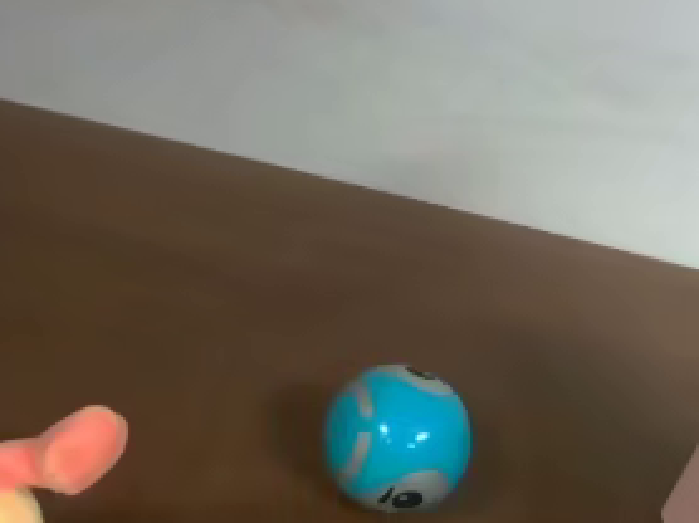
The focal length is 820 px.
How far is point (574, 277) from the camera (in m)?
0.577
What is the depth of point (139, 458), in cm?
33.6
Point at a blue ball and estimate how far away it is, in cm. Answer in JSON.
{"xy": [398, 413], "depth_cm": 31.3}
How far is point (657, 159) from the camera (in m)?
0.601
